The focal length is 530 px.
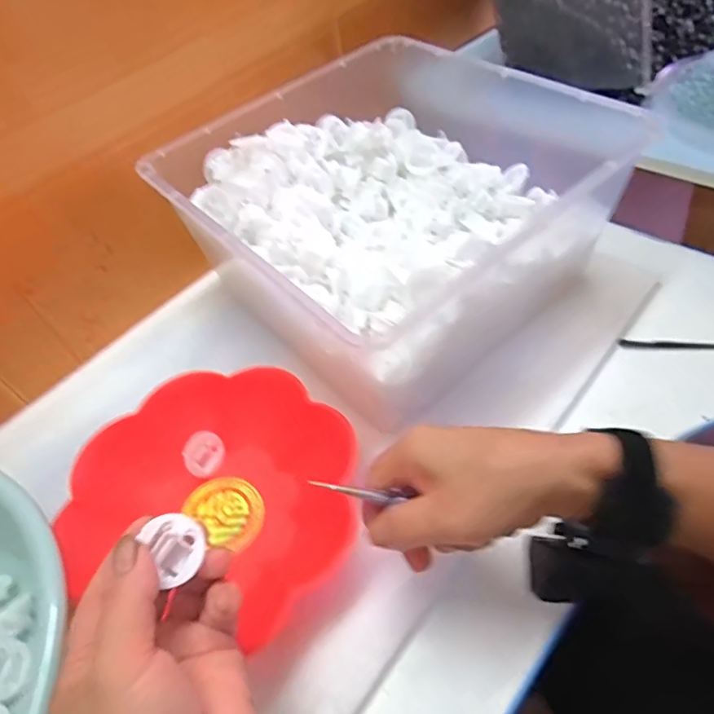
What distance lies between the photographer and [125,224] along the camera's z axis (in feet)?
1.55

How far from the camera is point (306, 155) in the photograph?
18.19 inches

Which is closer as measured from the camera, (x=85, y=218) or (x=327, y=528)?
(x=327, y=528)

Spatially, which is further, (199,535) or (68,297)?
(68,297)

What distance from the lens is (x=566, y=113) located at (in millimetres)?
504

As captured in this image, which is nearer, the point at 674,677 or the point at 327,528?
the point at 327,528

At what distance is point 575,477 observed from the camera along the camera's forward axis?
0.823ft

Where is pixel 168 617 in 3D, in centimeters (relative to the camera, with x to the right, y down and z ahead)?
(-9.5, 13.1, 26.8)

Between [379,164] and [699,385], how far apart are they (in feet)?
1.09

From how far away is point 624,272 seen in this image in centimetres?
48.3

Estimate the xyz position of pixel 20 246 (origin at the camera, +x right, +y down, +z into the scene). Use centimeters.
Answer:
(-26.7, -8.8, 42.2)

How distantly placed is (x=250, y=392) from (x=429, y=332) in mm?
154

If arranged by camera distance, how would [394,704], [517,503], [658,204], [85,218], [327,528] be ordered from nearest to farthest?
[517,503]
[394,704]
[327,528]
[85,218]
[658,204]

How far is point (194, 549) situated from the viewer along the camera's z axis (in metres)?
0.26

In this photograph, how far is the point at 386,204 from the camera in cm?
49.5

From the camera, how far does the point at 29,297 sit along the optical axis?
0.44m

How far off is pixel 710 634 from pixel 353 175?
472 millimetres

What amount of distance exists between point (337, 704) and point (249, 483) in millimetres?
157

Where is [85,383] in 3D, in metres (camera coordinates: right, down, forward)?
(-0.254, 0.025, 0.497)

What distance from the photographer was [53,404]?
0.48m

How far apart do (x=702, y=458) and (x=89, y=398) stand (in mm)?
478

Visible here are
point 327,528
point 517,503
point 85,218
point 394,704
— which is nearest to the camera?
point 517,503

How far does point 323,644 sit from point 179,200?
322 mm
